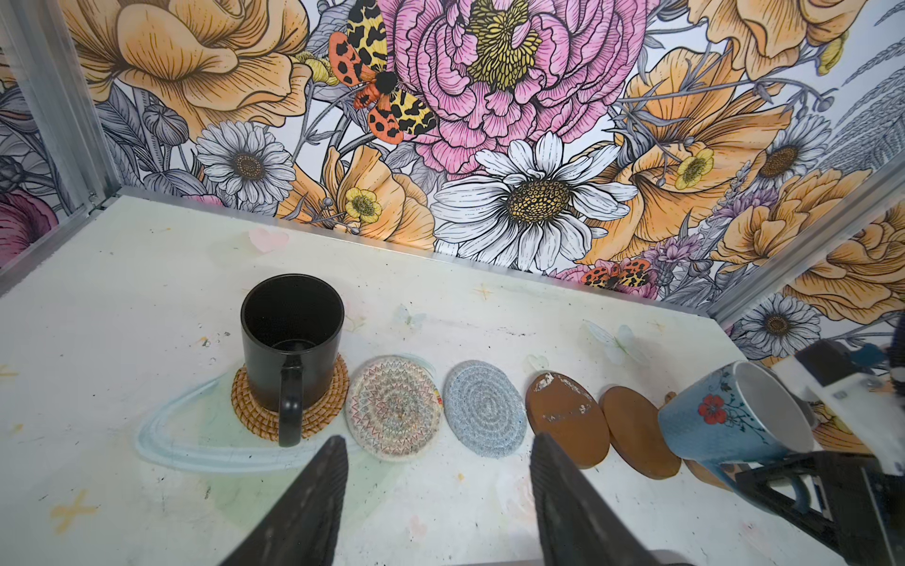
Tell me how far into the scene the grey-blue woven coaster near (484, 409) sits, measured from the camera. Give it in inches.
Estimated at 15 in.
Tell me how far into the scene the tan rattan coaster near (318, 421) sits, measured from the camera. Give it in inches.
Estimated at 12 in.
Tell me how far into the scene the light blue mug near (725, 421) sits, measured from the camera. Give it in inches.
Estimated at 12 in.
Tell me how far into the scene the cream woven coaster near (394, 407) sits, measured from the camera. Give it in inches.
Estimated at 13 in.
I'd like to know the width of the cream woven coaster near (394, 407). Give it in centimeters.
About 10 cm.
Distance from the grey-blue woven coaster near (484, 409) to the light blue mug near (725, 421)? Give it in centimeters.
About 23 cm, straight-line.
